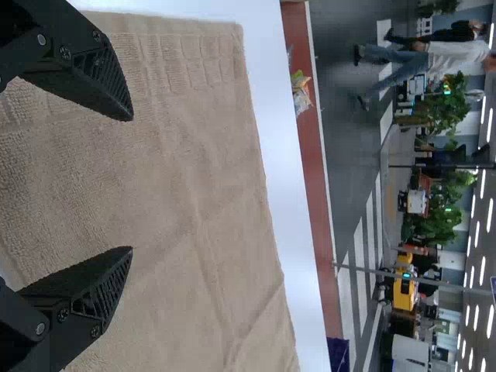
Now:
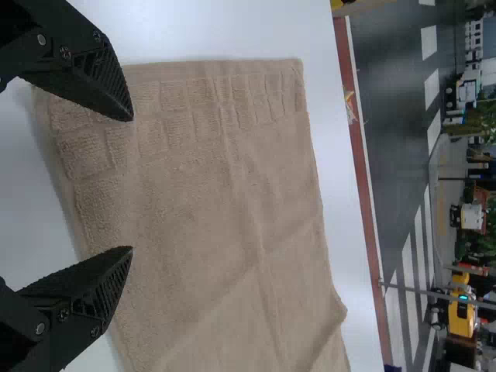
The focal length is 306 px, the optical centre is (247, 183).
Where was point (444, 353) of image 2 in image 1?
[389, 326]
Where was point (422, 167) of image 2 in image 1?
[375, 155]
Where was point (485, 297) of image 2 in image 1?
[425, 275]
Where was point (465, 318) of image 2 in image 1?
[407, 293]
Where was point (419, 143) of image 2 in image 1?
[372, 133]
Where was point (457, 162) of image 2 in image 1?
[406, 151]
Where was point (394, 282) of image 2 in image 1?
[346, 263]
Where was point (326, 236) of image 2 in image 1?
[268, 209]
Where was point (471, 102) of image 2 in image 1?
[419, 95]
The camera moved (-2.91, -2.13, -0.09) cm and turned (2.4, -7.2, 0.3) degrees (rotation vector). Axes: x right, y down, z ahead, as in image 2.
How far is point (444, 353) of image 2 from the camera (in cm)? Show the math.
In image 1: (389, 326)
Lens distortion: small
With the camera's turn undone = (389, 326) rotated by (-2.4, 7.2, -0.3) degrees = (444, 352)
Shift in y = 352 − 353 = -1 px, too small to triangulate
Estimated depth ≈ 757.0 cm
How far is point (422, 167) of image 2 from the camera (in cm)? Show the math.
In image 1: (375, 155)
Lens distortion: small
With the camera's turn undone = (375, 155) rotated by (-2.4, 7.2, -0.3) degrees = (422, 166)
Shift in y = 166 − 167 = -1 px, too small to triangulate
Estimated depth ≈ 546.7 cm
